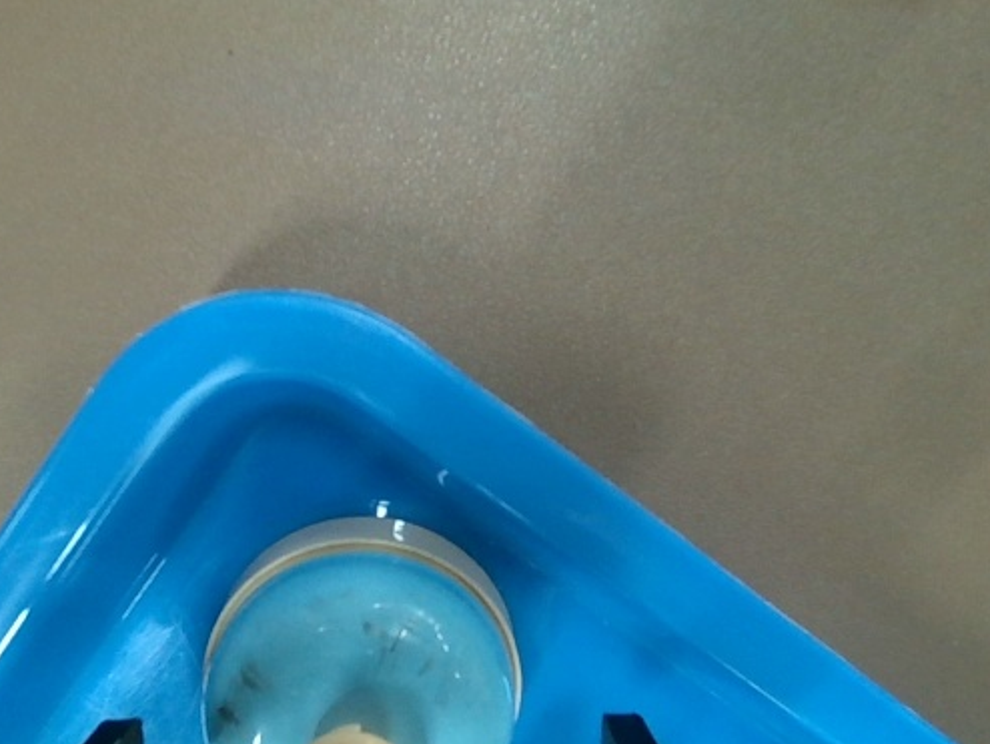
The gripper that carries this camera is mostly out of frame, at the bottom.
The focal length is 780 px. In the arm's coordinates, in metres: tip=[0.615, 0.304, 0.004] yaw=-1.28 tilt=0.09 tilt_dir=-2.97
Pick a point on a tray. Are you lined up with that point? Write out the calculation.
Tray: pixel (79, 546)
Spot straight below the gripper: (372, 730)
Gap right in the image ≈ -0.044 m
Gap up in the image ≈ 0.051 m
Image right, in the arm's axes = (cos(yaw), sin(yaw)) = (cos(-1.28), sin(-1.28)) = (0.287, -0.958)
Image up, in the arm's axes = (-sin(yaw), cos(yaw)) = (0.958, 0.287)
Move = gap right * image right + gap up * image up = -0.044 * (0.287, -0.958) + 0.051 * (0.958, 0.287) = (0.036, 0.057) m
Goal = tip + move = (0.615, 0.304) + (0.036, 0.057) = (0.651, 0.361) m
Distance to move = sqrt(0.036^2 + 0.057^2) = 0.067 m
Lined up (within 0.02 m)? 0.067 >= 0.02, so no
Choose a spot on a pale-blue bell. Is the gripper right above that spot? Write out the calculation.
Pale-blue bell: pixel (361, 690)
Spot straight below the gripper: (372, 730)
Gap right in the image ≈ 0.001 m
Gap up in the image ≈ 0.026 m
Image right, in the arm's axes = (cos(yaw), sin(yaw)) = (cos(-1.28), sin(-1.28)) = (0.287, -0.958)
Image up, in the arm's axes = (-sin(yaw), cos(yaw)) = (0.958, 0.287)
Move = gap right * image right + gap up * image up = 0.001 * (0.287, -0.958) + 0.026 * (0.958, 0.287) = (0.025, 0.007) m
Goal = tip + move = (0.615, 0.304) + (0.025, 0.007) = (0.640, 0.311) m
Distance to move = sqrt(0.025^2 + 0.007^2) = 0.026 m
Lined up (within 0.02 m)? 0.026 >= 0.02, so no
